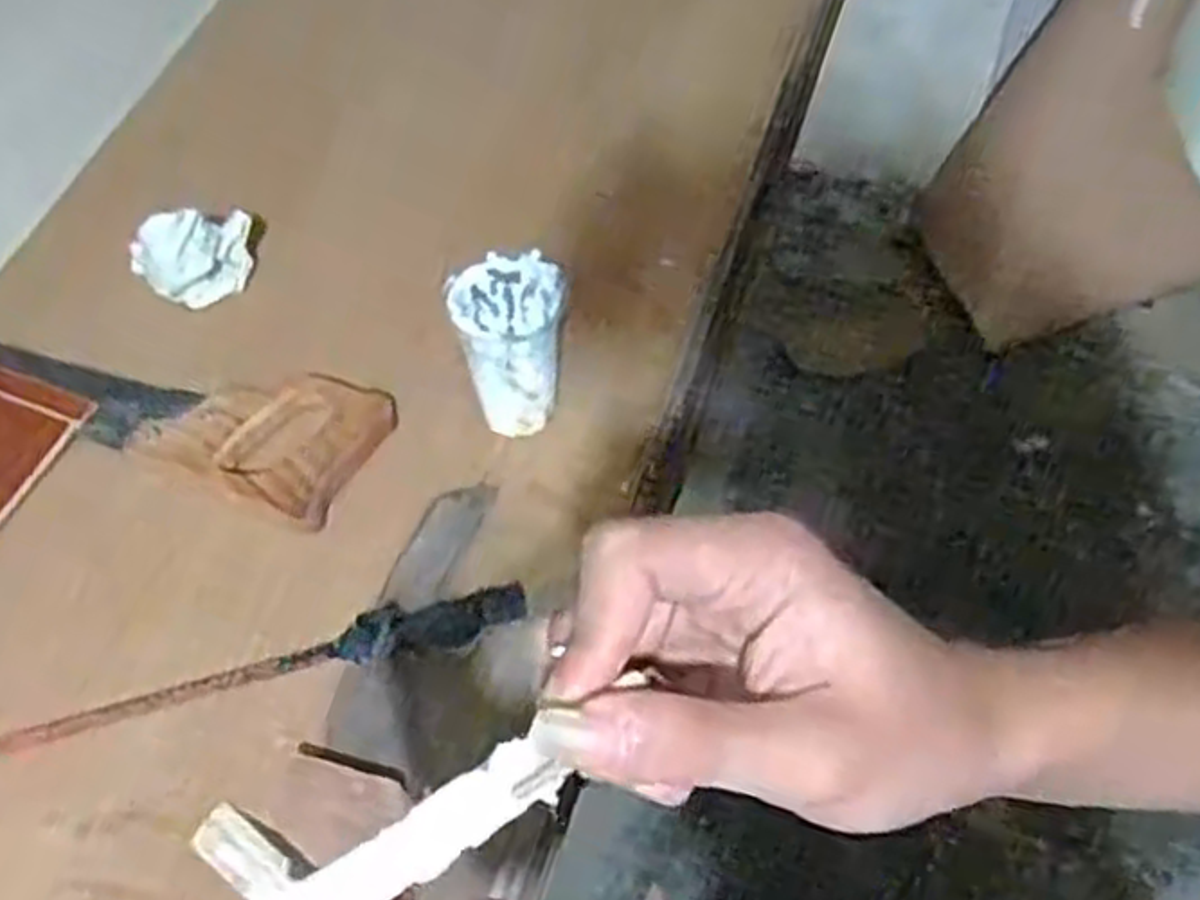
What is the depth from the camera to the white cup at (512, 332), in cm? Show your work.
Edges: (505, 251), (505, 439)
Real size parallel to the image plane ≈ 11.2 cm
Size in the image = 439 − 251 = 188 px
Focal length ≈ 1220 px
Depth = focal length × real size / size in the image = 1220 × 11.2 / 188 = 72.7 cm
